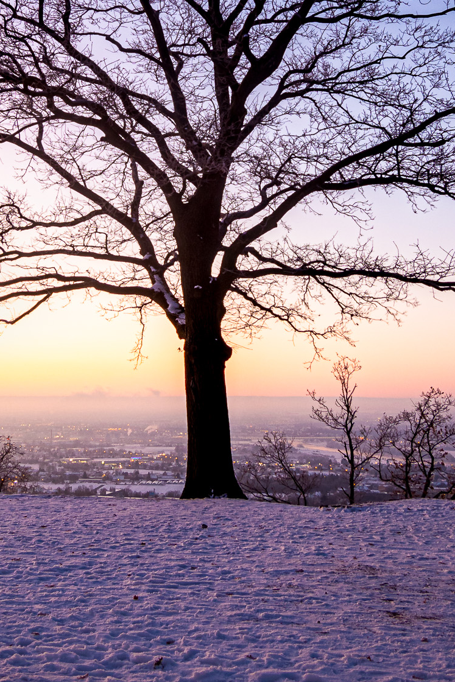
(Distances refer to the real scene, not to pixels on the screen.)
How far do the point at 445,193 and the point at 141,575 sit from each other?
293 inches

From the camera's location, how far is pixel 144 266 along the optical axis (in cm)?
1251

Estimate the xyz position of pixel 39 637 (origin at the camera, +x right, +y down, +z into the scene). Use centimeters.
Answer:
(-137, 207, 604)

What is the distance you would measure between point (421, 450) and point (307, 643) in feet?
34.6

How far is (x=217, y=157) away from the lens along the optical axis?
437 inches

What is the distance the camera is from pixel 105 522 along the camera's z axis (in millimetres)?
10304

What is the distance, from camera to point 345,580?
8043mm

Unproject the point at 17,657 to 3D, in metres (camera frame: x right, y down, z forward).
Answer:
(-1.42, 2.04, 5.61)

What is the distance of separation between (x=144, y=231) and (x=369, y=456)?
6869 millimetres

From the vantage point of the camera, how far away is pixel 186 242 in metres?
12.6

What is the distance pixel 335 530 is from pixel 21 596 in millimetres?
4564

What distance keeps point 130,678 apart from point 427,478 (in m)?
11.8

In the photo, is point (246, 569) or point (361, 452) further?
point (361, 452)

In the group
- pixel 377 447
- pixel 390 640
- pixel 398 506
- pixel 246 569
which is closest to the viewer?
pixel 390 640

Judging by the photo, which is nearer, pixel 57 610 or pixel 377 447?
pixel 57 610

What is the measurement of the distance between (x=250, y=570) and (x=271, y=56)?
8274 mm

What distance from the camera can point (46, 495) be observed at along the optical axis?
1290cm

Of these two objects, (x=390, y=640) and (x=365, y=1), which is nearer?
(x=390, y=640)

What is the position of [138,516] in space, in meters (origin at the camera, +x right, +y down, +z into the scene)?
(-1.20, 2.22, 10.79)

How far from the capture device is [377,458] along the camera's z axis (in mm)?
16467

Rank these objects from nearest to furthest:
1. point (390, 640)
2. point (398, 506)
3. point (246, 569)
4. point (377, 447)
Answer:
point (390, 640), point (246, 569), point (398, 506), point (377, 447)

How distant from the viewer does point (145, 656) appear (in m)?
5.76

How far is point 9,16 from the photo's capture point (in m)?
11.2
